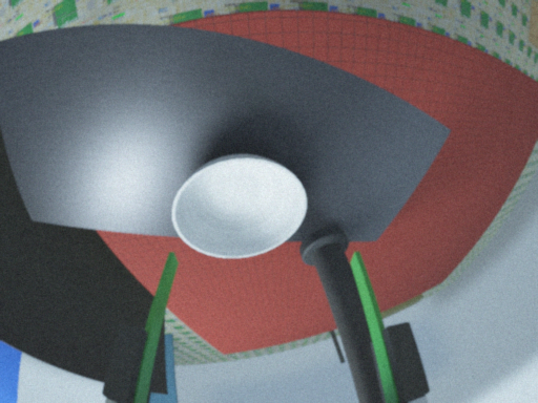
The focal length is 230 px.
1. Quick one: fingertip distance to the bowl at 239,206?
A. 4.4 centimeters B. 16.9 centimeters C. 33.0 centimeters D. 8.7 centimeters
B
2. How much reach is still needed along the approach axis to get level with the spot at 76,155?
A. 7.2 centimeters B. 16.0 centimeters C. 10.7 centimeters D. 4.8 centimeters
C
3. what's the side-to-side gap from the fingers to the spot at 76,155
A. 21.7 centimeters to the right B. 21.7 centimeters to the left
B
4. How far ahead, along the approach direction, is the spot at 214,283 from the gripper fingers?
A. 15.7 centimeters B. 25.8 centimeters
A
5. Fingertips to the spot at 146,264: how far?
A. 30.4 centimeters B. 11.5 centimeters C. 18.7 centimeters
A
